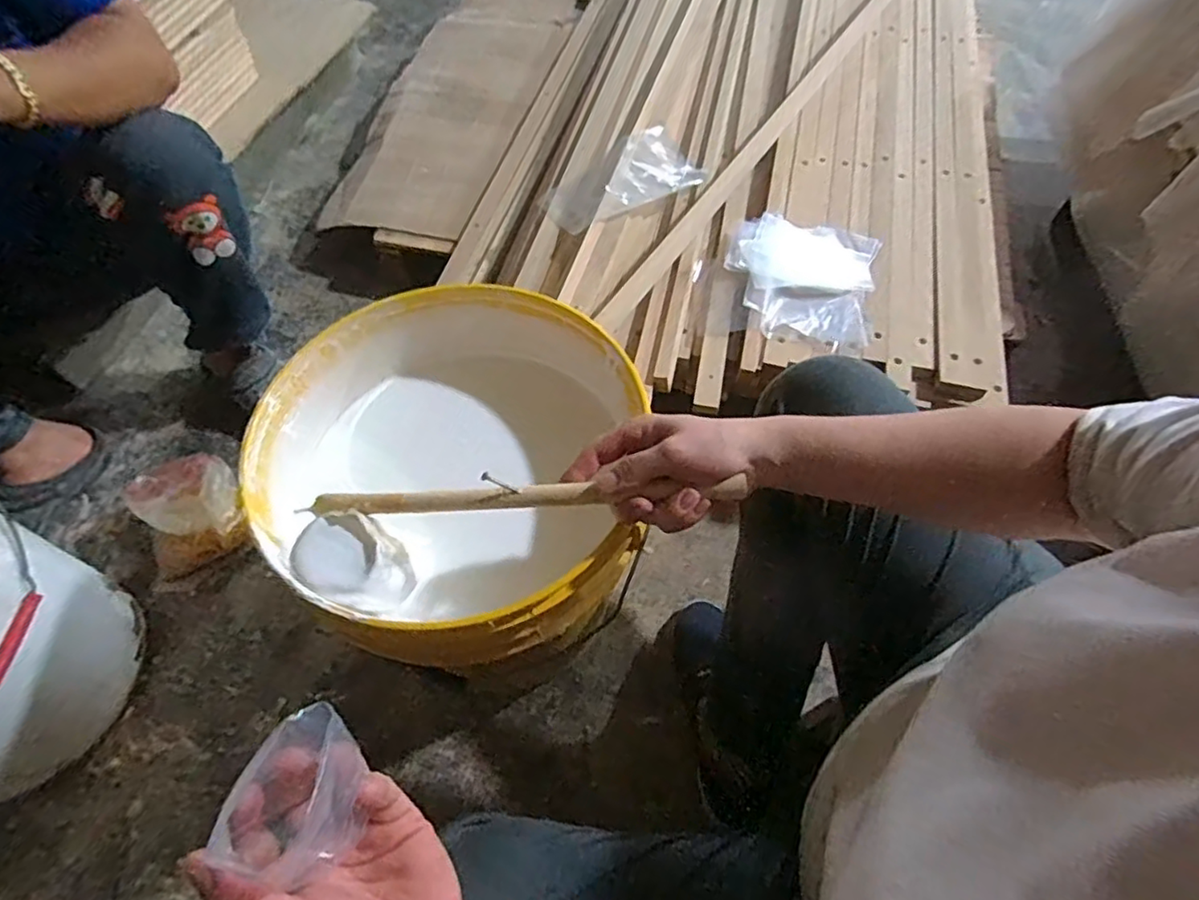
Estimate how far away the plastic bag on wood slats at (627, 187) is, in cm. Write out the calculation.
Opposite edges: (546, 214), (685, 157)
Real size: about 20.9 cm
Apparent size = sqrt((685 - 546)^2 + (214 - 157)^2) = 150 px
Focal length: about 630 px
Depth = focal length * real size / apparent size = 630 * 20.9 / 150 = 87.8 cm
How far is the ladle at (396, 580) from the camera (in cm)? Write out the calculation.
Opposite edges: (304, 528), (743, 499)
Real size: about 31.6 cm
Apparent size = sqrt((743 - 304)^2 + (528 - 499)^2) = 440 px
Depth = focal length * real size / apparent size = 630 * 31.6 / 440 = 45.2 cm
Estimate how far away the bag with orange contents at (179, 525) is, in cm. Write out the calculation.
Opposite edges: (165, 462), (211, 562)
Real size: about 14.6 cm
Apparent size = sqrt((211 - 165)^2 + (562 - 462)^2) = 110 px
Depth = focal length * real size / apparent size = 630 * 14.6 / 110 = 83.6 cm
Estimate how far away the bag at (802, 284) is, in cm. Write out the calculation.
Opposite edges: (724, 259), (873, 289)
Real size: about 19.2 cm
Apparent size = sqrt((873 - 724)^2 + (289 - 259)^2) = 152 px
Depth = focal length * real size / apparent size = 630 * 19.2 / 152 = 79.6 cm
